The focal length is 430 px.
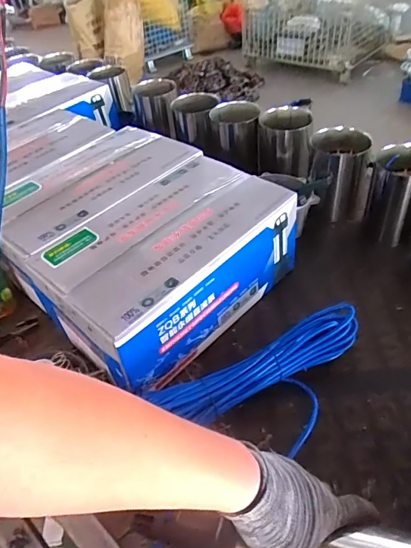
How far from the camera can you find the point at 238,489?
1.120 feet

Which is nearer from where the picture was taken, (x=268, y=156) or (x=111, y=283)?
(x=111, y=283)

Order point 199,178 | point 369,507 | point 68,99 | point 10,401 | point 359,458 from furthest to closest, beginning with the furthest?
1. point 68,99
2. point 199,178
3. point 359,458
4. point 369,507
5. point 10,401

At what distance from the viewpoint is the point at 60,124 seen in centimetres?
100.1

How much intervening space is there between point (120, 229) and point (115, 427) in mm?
454

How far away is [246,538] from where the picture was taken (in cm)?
36.4

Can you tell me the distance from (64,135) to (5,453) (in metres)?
0.86

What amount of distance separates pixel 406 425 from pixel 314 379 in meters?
0.14

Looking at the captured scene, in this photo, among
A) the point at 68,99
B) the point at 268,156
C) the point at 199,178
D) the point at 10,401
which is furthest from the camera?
the point at 68,99

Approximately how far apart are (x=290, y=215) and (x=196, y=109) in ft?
1.68

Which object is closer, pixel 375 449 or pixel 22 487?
pixel 22 487

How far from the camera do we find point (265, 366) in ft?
2.08

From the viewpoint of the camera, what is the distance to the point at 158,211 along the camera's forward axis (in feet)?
2.37

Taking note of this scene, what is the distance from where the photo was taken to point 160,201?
742mm

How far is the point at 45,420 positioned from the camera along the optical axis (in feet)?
0.83

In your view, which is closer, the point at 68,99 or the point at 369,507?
the point at 369,507

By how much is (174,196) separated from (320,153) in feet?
1.17

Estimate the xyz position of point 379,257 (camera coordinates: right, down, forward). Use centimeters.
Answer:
(34.3, -3.1, 84.6)

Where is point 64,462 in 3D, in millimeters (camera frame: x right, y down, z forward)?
(-83, 111, 254)

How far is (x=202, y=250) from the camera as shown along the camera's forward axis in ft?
2.11

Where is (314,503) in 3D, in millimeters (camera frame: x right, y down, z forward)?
(101, 212, 397)

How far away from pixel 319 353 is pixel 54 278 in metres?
0.41

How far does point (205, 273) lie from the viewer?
2.055 feet
